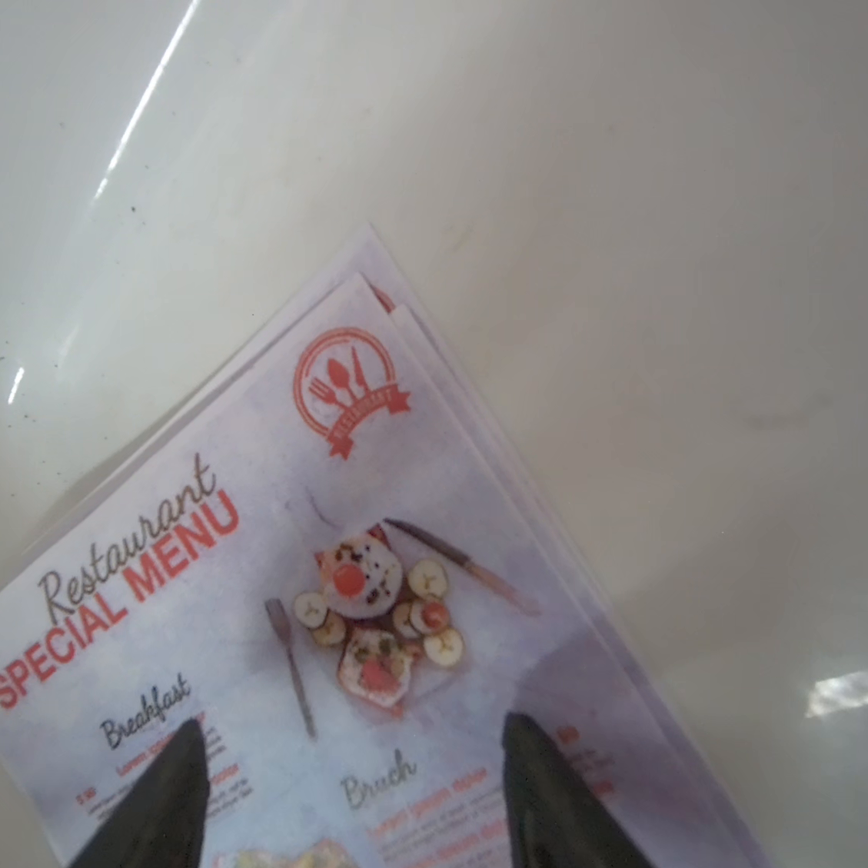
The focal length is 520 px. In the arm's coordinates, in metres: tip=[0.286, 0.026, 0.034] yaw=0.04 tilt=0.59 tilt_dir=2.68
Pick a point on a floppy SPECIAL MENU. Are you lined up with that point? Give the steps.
Floppy SPECIAL MENU: at (316, 581)
Going straight down, the gripper lands at: (396, 707)
Offset right in the image ~ -0.019 m
Offset up in the image ~ 0.022 m
Image right, in the arm's axes = (cos(yaw), sin(yaw)) = (cos(0.04), sin(0.04)) = (0.999, 0.040)
Image up, in the arm's axes = (-sin(yaw), cos(yaw)) = (-0.040, 0.999)
Move = offset right * image right + offset up * image up = -0.019 * (0.999, 0.040) + 0.022 * (-0.040, 0.999) = (-0.020, 0.021) m
Target = tip + move = (0.286, 0.026) + (-0.020, 0.021) = (0.266, 0.047) m
Length of the move = sqrt((-0.020)**2 + 0.021**2) = 0.029 m
Lined up (within 0.02 m)? 0.029 >= 0.02, so no
